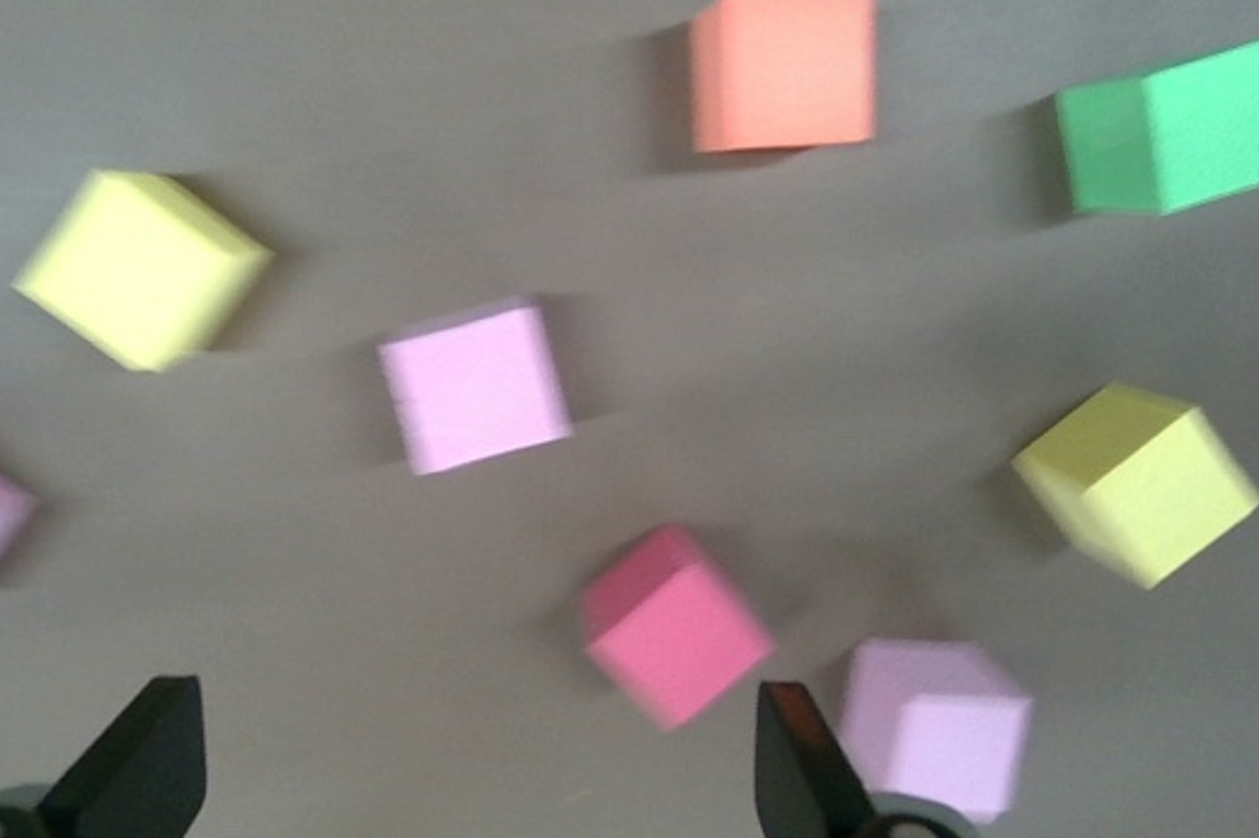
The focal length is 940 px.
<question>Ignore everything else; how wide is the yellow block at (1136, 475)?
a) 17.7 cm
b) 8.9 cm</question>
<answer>b</answer>
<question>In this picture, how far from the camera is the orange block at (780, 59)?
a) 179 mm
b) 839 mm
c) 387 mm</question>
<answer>c</answer>
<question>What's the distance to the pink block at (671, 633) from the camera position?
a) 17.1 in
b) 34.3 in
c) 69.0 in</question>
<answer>a</answer>
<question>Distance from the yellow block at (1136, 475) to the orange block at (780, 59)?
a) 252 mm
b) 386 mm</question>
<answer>a</answer>
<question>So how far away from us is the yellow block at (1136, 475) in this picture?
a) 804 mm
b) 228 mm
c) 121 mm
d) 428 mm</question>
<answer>d</answer>
